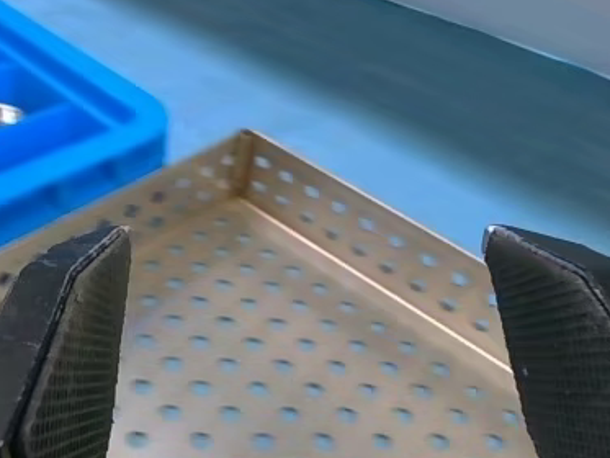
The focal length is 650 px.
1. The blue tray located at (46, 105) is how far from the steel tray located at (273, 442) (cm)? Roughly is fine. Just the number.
19
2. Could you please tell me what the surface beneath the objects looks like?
It is a plain, smooth-looking blue surface, with a darker band across the background.
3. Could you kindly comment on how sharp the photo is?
The photo is rather soft, with the background and the blue container looking blurry.
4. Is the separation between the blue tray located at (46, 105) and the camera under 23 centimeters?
no
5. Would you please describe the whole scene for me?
A shallow metal tray with rows of round holes fills much of the view, and no objects can be seen in the visible part of it. Part of a bright blue plastic container with compartments is at the upper left, with a small shiny item partly visible inside. Two dark, textured gripper fingers reach in from the left and right edges.
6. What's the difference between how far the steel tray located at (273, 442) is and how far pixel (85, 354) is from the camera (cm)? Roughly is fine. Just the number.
15
